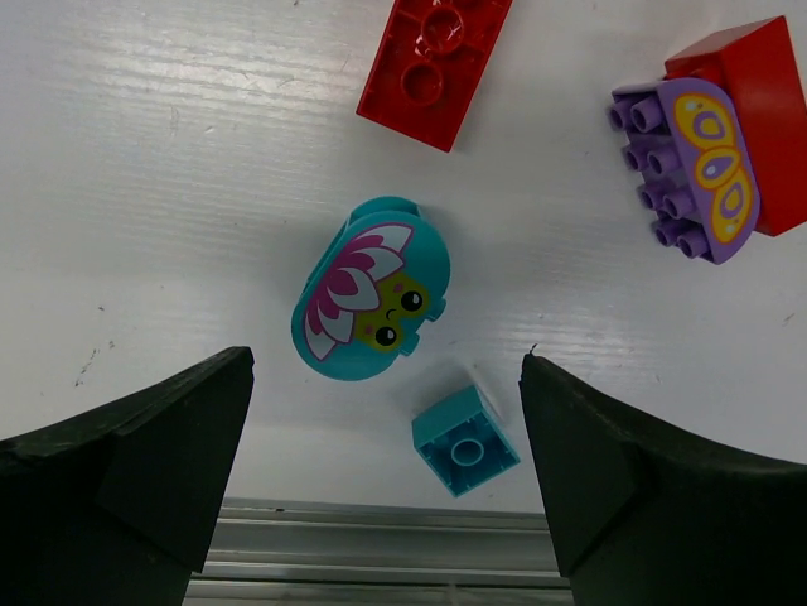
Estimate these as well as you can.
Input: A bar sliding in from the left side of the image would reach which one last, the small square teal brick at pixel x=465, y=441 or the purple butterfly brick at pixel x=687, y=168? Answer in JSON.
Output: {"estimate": "the purple butterfly brick"}
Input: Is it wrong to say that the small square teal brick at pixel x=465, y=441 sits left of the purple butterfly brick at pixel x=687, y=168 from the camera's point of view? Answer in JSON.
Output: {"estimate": "no"}
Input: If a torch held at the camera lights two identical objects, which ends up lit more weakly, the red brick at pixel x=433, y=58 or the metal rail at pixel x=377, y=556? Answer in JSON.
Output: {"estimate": "the metal rail"}
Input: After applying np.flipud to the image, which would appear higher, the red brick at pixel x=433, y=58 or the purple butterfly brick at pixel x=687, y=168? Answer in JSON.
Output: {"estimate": "the purple butterfly brick"}
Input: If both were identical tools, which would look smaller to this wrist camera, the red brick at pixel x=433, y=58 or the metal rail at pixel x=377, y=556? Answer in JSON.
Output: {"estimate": "the metal rail"}
